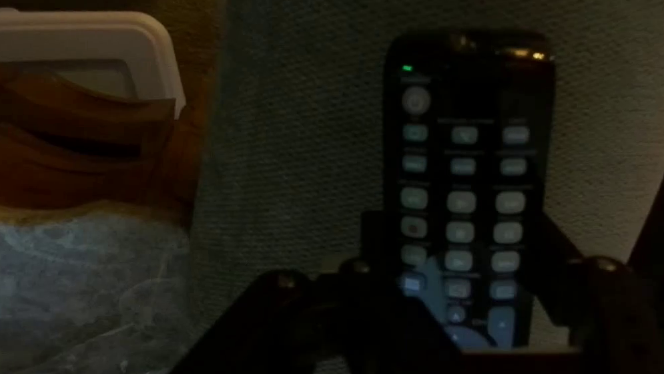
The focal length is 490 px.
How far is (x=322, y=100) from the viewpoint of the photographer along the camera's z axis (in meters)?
0.198

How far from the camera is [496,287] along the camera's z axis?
0.153 meters

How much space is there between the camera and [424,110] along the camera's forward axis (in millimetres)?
139

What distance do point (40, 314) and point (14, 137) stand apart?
16.0 centimetres

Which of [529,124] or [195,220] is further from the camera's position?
[195,220]

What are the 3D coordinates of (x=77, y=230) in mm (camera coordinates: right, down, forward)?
(-164, 28, 331)

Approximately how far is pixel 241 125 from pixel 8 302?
9.20 inches

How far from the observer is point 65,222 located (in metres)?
0.328

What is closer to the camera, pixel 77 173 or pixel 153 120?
pixel 77 173

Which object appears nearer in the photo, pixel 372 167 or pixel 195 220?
pixel 372 167

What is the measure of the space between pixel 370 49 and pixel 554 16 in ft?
0.231

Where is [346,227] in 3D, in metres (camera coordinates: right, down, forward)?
(0.006, 0.017, 0.211)

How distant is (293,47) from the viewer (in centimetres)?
19.8

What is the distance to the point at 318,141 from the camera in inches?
8.00

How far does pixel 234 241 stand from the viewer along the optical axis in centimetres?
23.9

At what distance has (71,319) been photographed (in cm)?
35.6

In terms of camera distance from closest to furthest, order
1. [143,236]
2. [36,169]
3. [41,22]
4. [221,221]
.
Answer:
1. [221,221]
2. [143,236]
3. [36,169]
4. [41,22]

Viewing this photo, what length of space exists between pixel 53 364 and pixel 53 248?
0.092 meters

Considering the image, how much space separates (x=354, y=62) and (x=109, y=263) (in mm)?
243

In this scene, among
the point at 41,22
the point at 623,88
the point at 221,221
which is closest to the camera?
the point at 623,88

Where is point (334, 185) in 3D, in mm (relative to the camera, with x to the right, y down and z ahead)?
(1, -1, 207)

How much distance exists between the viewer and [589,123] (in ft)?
0.654

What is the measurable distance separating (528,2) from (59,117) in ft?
1.349
